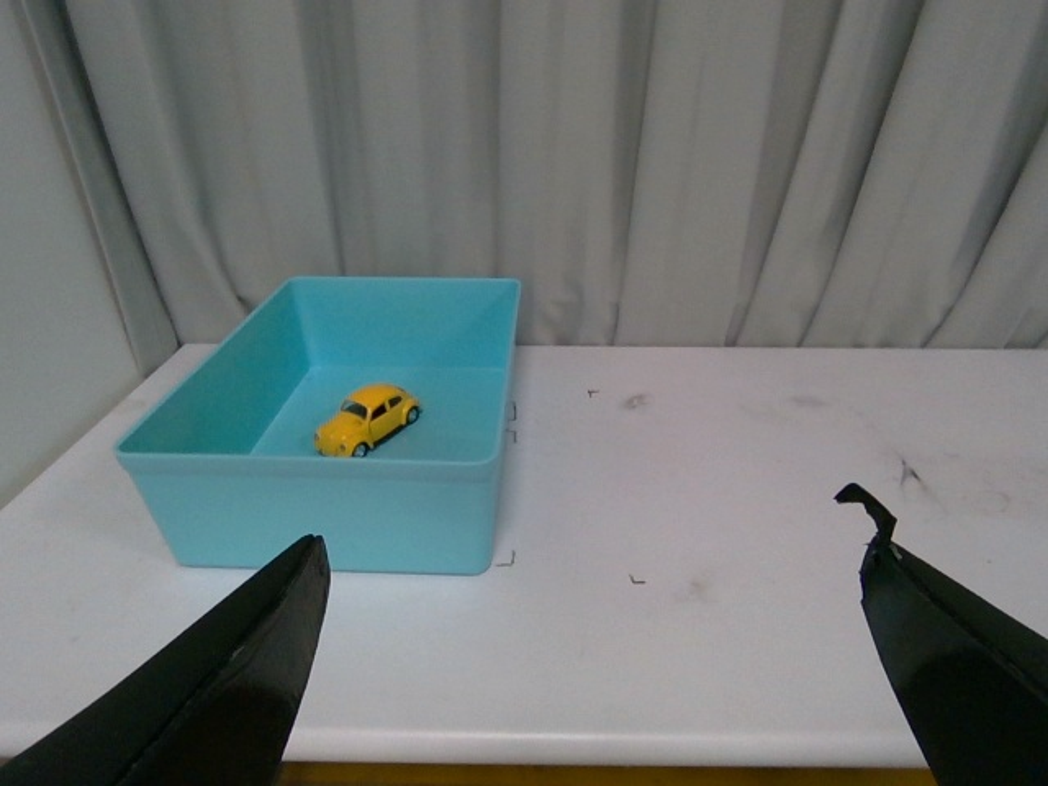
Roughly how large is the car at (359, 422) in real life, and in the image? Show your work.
Physical span ≈ 9.1 cm
Edge pixels: (318, 450), (406, 392)
Apparent span = √((406 - 318)² + (450 - 392)²) = 105 px
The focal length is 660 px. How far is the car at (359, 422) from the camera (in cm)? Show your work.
Depth = focal length × physical span / apparent span = 660 × 9.1 / 105 = 57.2 cm
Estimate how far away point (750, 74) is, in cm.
54.3
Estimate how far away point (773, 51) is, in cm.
53.5
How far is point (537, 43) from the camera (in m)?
0.530
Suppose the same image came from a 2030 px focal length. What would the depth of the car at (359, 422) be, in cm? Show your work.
Depth = focal length × physical span / apparent span = 2030 × 9.1 / 105 = 175.9 cm
